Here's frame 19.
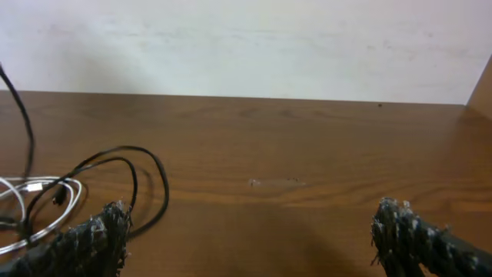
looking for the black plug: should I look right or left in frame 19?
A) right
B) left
B
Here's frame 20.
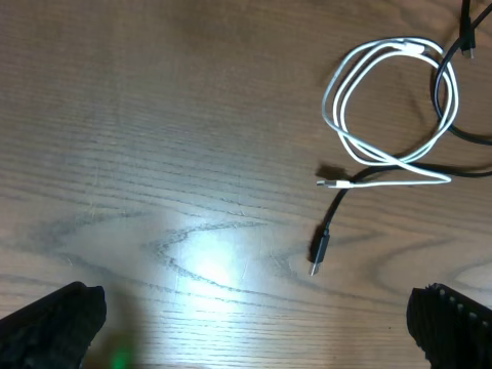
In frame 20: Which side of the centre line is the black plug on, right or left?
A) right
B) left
A
